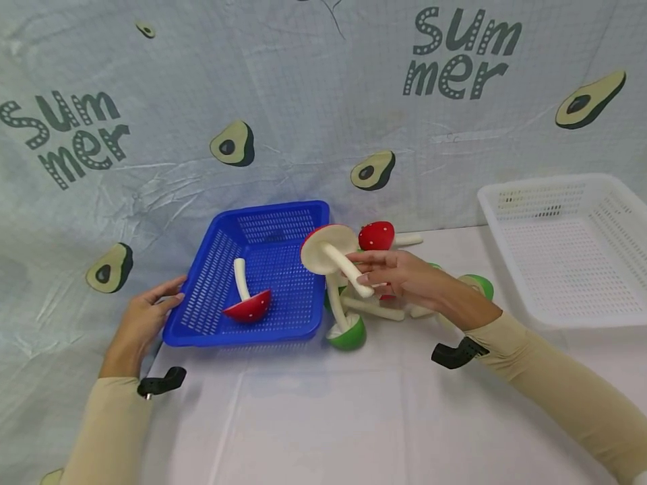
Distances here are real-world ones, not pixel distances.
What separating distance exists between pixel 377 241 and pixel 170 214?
1.397ft

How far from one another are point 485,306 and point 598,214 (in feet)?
1.459

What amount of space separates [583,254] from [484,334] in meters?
0.389

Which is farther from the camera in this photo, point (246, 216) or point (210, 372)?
point (246, 216)

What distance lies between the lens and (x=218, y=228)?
73.1 cm

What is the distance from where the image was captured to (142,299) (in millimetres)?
550

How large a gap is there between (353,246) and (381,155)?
0.712ft

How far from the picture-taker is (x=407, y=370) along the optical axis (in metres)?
0.524

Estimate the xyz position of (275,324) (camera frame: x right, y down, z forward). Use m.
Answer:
(-0.090, 0.173, 0.627)

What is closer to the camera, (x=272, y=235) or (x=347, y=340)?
(x=347, y=340)

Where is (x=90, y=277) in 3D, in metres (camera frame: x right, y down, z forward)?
(-0.372, 0.063, 0.560)

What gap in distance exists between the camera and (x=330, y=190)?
2.247 feet

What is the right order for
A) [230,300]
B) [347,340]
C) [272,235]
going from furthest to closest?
[272,235] → [230,300] → [347,340]

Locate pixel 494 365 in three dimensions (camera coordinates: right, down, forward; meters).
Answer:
(0.208, 0.166, 0.373)

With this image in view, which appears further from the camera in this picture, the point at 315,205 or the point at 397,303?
the point at 315,205

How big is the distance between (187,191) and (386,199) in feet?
1.338

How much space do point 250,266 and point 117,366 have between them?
1.063ft

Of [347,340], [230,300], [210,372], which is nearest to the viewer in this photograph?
[347,340]

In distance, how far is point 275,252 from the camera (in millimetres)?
762

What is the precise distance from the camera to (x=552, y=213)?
64.2 centimetres

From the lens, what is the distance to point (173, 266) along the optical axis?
2.458 feet

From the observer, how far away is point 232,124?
58.4 centimetres

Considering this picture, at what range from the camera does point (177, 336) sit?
55.1 cm
